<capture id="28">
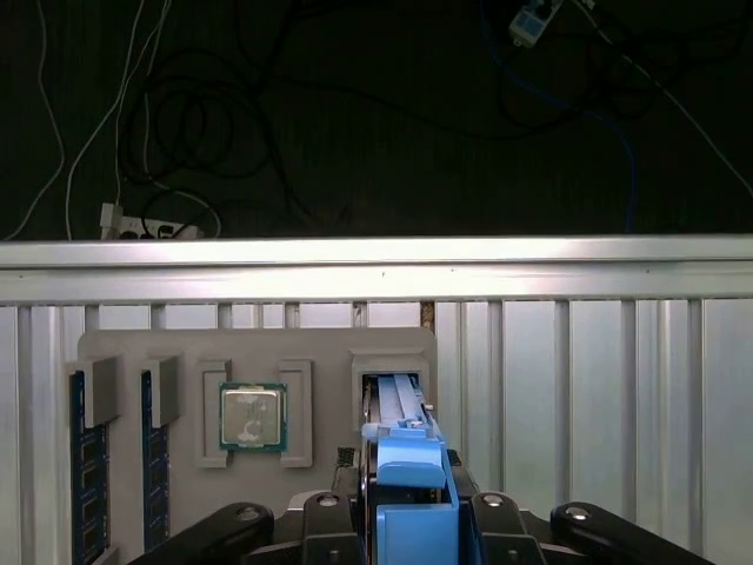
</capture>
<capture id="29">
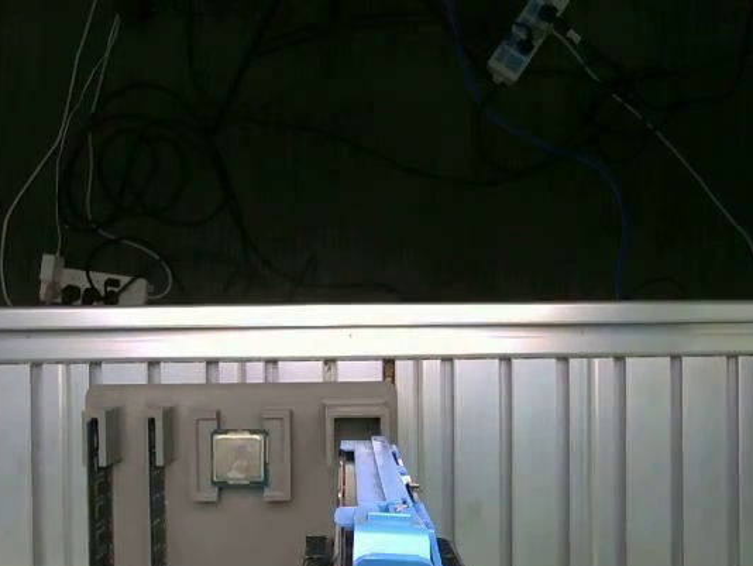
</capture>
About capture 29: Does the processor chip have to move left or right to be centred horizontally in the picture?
Right.
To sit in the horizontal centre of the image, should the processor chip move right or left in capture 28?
Right.
